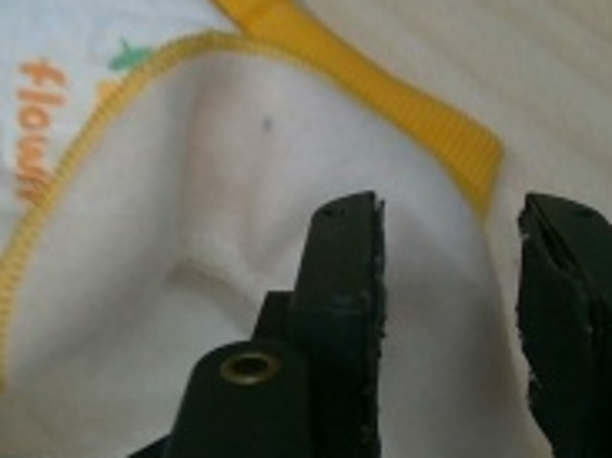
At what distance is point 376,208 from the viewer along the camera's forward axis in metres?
0.091

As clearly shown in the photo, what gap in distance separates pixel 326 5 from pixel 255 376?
0.343ft

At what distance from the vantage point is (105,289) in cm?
10.3

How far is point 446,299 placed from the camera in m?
0.090

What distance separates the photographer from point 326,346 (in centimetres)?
7.3

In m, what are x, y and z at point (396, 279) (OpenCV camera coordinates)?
(0.012, 0.006, 0.092)

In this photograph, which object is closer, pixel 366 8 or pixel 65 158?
pixel 65 158

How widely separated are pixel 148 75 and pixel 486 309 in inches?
2.32

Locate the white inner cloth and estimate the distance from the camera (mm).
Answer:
(182, 242), 114 mm

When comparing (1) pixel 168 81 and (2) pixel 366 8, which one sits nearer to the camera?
(1) pixel 168 81

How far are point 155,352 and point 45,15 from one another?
0.194ft

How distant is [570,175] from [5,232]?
0.101 meters

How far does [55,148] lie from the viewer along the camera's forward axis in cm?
11.4

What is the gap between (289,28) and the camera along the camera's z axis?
5.14 inches

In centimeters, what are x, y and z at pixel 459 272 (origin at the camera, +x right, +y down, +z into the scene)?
(2.0, 0.5, 9.1)

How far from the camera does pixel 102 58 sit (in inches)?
4.68

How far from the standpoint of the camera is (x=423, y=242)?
0.304 ft

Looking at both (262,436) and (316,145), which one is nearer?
(262,436)
